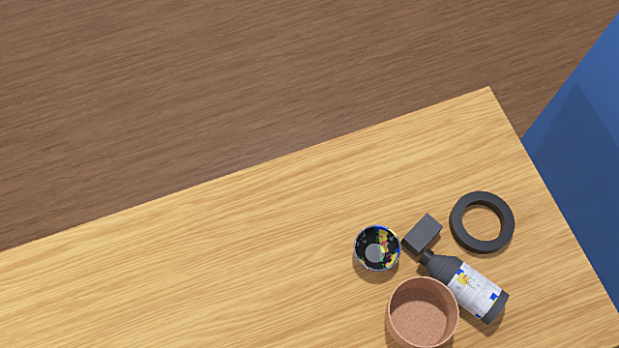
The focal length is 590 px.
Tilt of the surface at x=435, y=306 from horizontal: 1 degree
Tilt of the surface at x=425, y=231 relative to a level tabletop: 0 degrees
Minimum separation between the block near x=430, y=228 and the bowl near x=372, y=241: 0.9 cm
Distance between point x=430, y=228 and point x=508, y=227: 14.0 cm
